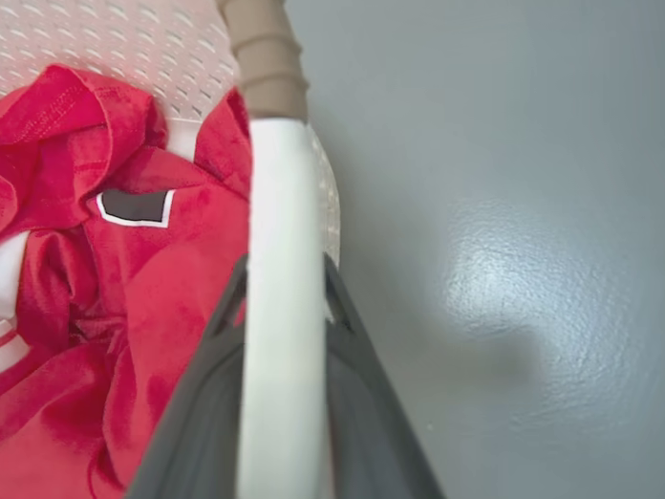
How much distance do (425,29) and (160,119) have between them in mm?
119

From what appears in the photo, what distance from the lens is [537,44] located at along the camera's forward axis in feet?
0.644

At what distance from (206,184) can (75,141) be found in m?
0.065

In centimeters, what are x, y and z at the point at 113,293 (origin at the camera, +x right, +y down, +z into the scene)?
(-8.8, 1.8, 17.9)

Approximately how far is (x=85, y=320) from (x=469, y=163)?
0.557 ft

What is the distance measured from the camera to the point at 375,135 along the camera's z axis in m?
0.209

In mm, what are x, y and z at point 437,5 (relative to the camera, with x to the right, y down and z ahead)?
(44, -104, 202)

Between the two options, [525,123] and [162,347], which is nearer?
[162,347]

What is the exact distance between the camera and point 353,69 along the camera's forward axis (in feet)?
0.688

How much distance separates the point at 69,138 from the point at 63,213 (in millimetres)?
32

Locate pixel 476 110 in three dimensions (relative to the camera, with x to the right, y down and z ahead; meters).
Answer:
(0.058, -0.057, 0.199)

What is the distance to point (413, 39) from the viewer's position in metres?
0.203

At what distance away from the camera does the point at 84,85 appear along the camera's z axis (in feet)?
0.543

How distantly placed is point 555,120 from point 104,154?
0.181 meters

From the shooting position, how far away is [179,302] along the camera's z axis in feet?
0.483

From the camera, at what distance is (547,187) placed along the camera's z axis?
0.196 m

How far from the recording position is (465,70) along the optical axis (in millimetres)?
199

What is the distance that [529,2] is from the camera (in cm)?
19.8

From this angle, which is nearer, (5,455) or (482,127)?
(5,455)

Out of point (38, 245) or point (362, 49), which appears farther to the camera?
point (362, 49)

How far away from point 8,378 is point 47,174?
0.271ft
